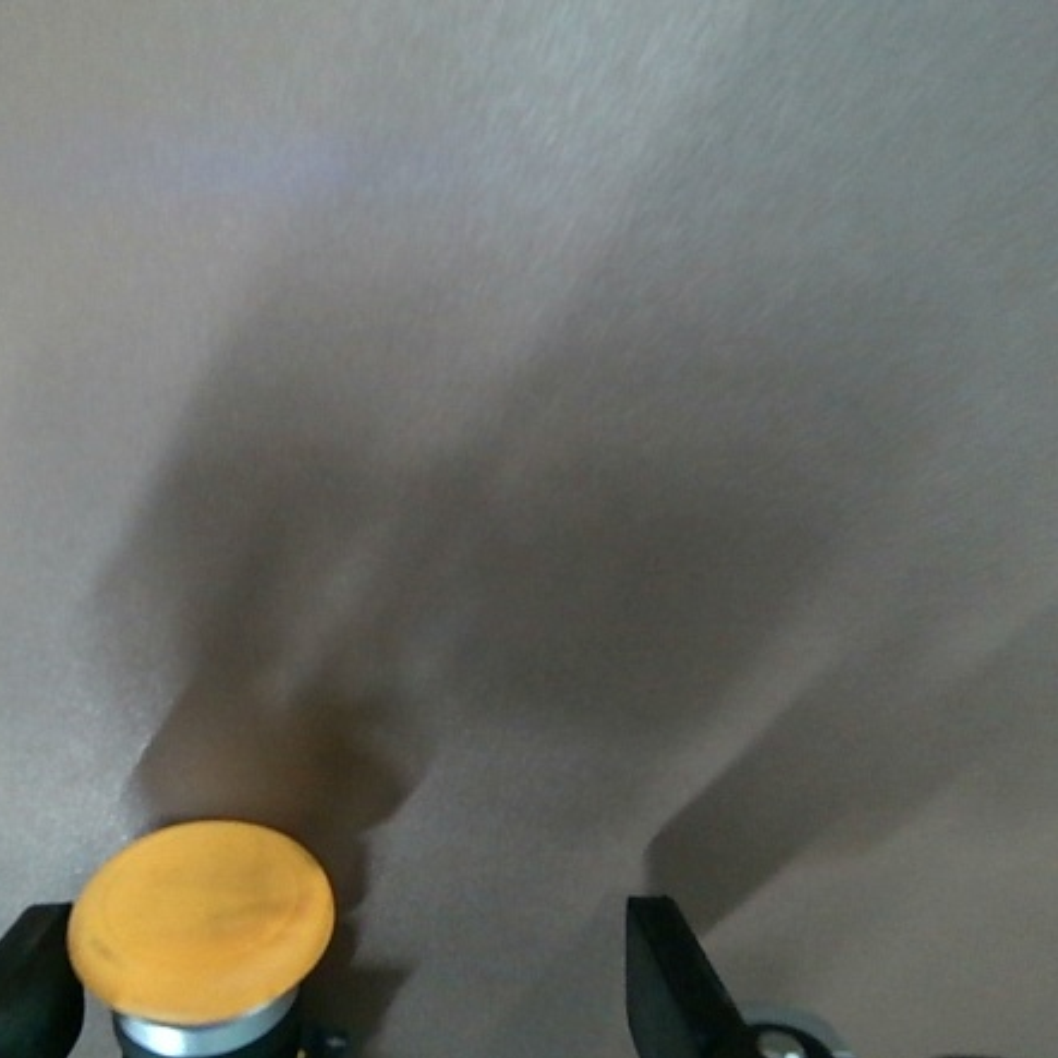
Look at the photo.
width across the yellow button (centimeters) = 4
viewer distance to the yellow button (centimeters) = 13
